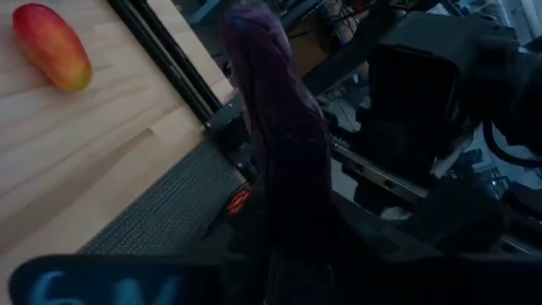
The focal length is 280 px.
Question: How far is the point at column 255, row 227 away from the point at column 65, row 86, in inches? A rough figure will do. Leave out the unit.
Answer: 16

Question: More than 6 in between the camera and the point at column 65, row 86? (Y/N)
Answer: Y

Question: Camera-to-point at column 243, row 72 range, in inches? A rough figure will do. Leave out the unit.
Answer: 3

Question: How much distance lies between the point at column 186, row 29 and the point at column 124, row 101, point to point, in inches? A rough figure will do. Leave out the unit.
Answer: 12

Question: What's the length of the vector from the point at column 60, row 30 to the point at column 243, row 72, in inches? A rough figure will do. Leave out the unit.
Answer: 16

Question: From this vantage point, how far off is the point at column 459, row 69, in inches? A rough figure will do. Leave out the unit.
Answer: 5

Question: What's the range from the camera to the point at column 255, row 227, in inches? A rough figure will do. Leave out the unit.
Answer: 3

